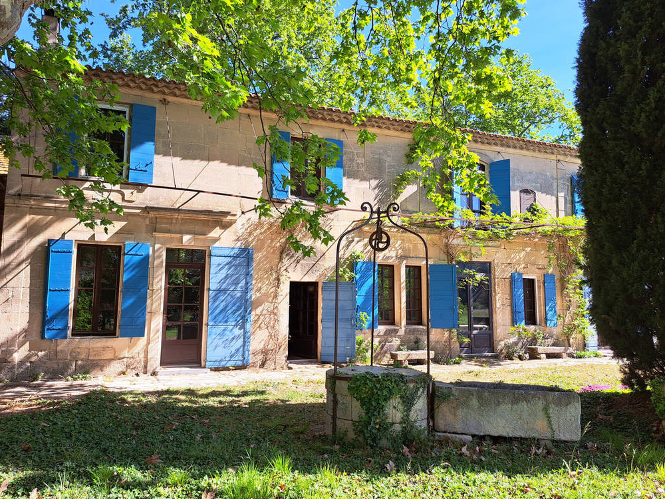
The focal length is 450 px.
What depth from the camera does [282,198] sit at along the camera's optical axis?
9.70 meters

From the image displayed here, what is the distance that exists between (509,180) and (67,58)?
1024 cm

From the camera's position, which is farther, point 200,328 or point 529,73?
point 529,73

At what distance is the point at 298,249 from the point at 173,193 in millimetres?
4583

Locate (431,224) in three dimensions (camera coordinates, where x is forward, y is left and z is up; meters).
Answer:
(11.17, -2.48, 0.62)

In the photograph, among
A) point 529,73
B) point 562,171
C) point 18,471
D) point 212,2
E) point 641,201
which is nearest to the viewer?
point 18,471

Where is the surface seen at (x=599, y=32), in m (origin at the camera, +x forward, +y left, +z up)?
(6.00, -3.59, 2.91)

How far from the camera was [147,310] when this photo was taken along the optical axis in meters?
8.59

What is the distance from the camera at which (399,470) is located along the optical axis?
3839 millimetres

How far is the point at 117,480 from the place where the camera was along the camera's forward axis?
3411mm

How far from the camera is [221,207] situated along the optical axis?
931cm

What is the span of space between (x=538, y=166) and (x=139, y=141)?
10.4 metres

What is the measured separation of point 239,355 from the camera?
919 cm

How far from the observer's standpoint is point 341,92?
6964mm

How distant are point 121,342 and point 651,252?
27.6ft

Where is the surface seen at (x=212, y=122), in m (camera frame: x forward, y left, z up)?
(9.32, 2.51, 2.65)

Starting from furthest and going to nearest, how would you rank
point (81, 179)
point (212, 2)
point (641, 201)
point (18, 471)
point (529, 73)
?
point (529, 73)
point (81, 179)
point (641, 201)
point (212, 2)
point (18, 471)

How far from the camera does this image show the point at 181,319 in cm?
909

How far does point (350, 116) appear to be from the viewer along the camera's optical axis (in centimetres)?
1029

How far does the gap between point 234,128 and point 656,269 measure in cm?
775

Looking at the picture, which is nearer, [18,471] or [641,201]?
[18,471]

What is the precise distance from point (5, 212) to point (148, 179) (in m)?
2.41
